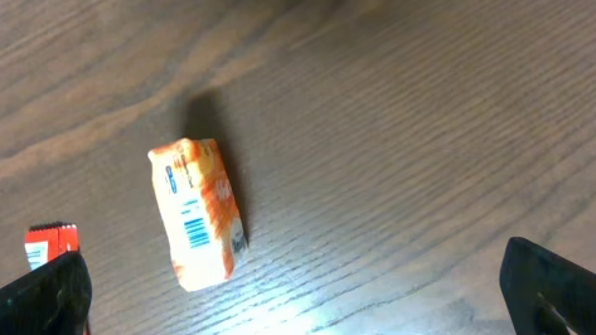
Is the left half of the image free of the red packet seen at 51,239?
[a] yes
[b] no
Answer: b
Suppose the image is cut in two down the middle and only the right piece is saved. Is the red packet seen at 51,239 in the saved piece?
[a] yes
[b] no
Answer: b
